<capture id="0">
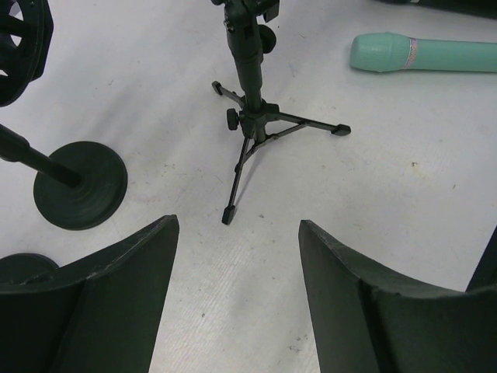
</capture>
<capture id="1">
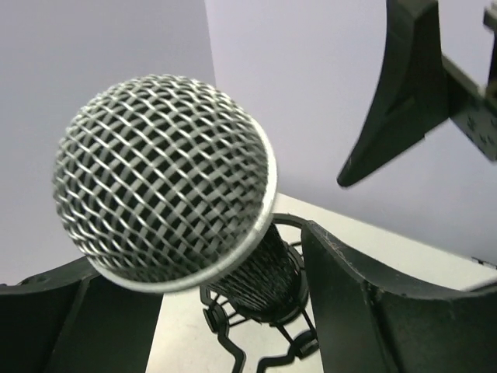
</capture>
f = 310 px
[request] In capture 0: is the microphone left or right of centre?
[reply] Right.
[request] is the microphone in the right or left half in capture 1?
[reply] Left.
